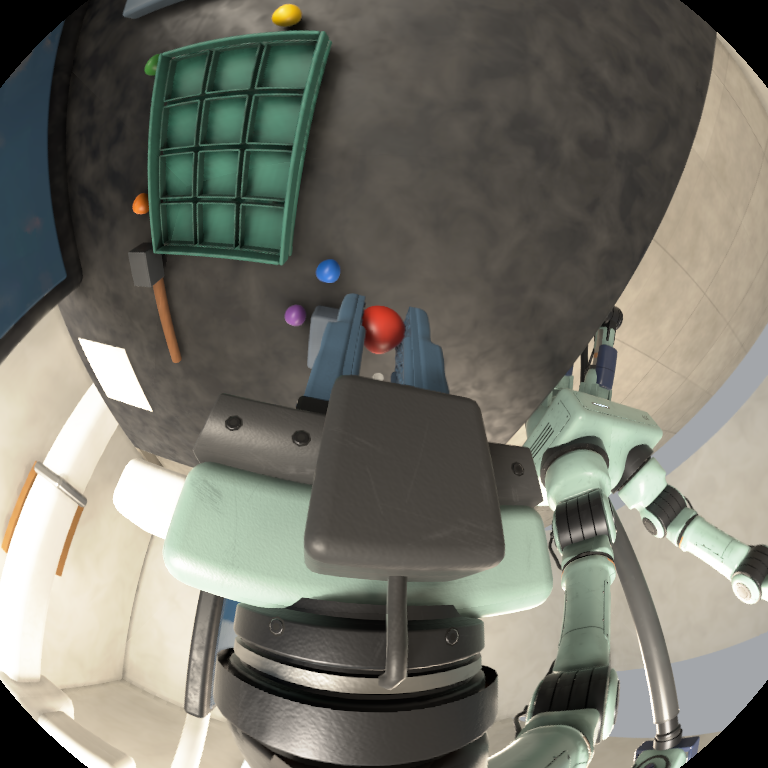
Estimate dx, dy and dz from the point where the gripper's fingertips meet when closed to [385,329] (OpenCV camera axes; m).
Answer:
(0.002, 0.008, -0.021)

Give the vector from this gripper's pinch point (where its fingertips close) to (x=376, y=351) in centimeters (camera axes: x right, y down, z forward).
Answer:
(-0.2, 1.7, -1.3)

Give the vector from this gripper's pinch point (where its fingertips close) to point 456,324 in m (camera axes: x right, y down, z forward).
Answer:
(0.084, -0.034, 0.166)

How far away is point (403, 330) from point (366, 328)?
19 mm

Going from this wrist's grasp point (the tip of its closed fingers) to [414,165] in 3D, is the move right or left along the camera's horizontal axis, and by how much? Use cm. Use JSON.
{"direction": "right", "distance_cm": 2.8}

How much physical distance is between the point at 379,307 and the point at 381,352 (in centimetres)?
2.2

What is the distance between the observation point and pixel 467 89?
0.480 feet

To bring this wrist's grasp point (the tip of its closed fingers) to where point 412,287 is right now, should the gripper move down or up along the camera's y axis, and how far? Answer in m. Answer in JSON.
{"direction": "up", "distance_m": 0.067}

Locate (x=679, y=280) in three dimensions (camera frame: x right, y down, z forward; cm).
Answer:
(152.4, -53.4, 88.1)

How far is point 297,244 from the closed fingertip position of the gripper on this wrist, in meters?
0.171

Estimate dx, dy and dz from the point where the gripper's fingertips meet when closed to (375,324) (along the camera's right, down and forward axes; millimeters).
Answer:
(-3, 6, -22)

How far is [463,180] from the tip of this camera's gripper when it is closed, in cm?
17.3

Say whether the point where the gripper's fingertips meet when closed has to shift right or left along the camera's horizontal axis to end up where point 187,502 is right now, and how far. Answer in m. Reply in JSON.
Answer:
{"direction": "left", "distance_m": 0.040}

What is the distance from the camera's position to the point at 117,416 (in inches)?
20.00

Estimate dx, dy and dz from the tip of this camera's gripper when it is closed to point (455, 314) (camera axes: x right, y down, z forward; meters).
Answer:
(0.081, -0.044, 0.157)

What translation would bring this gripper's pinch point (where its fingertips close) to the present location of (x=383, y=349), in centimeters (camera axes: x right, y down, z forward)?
(0.1, 1.7, -1.5)

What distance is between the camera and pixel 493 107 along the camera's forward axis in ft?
0.509

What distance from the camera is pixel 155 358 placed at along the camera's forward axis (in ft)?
1.218

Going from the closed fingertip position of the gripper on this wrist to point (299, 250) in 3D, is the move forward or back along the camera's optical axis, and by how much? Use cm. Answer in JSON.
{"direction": "forward", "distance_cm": 10.9}

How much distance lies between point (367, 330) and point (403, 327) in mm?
18
